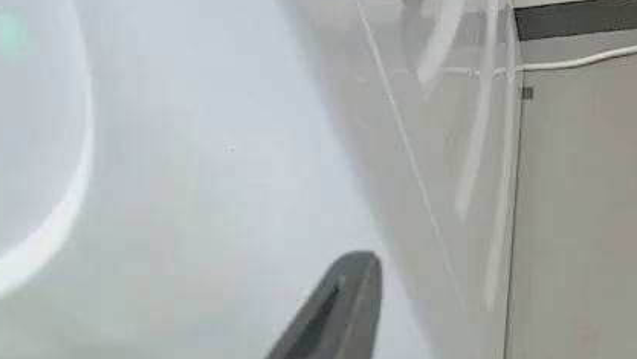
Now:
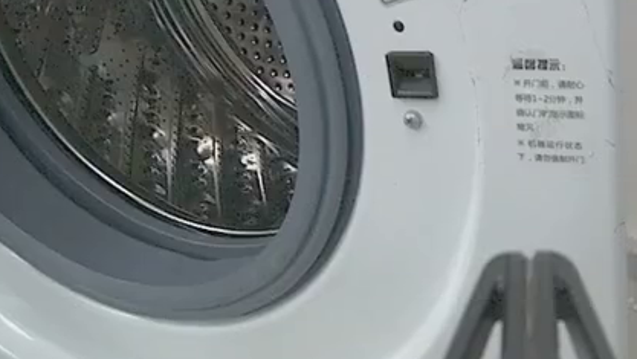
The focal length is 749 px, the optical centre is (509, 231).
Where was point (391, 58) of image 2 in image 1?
out of view
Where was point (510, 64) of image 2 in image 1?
out of view
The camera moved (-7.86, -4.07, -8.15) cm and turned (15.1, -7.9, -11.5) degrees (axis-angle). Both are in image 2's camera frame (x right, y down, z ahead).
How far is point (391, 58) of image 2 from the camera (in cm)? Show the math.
Same point in image 1: out of view, so can't triangulate
Depth by eye ~ 33.8 cm
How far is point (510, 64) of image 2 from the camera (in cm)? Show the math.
Same point in image 1: out of view, so can't triangulate
Depth by eye ~ 30.3 cm
